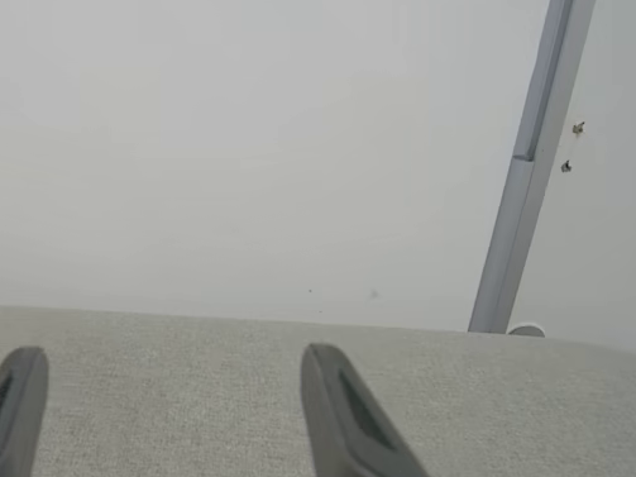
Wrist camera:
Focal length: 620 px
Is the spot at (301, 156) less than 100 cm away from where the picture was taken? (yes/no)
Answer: yes
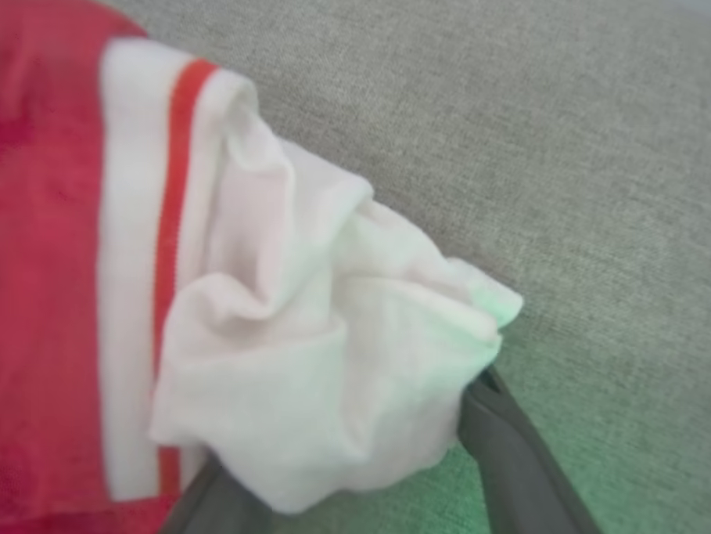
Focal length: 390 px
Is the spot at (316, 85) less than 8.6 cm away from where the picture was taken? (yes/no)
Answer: no
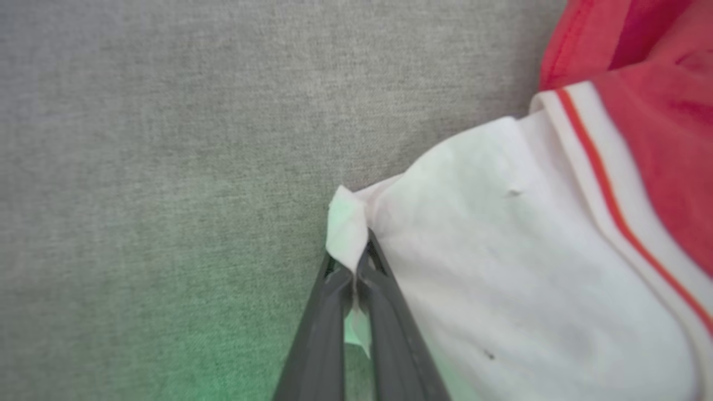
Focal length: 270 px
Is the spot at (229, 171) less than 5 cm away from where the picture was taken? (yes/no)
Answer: no
